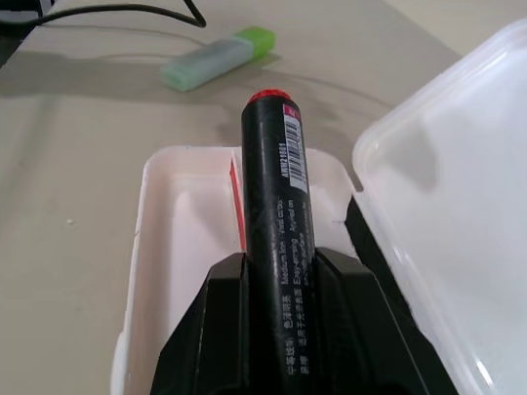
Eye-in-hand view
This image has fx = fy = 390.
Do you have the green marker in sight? Yes
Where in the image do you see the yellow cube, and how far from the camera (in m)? I'd need a view that shows the yellow cube, and this one doesn't.
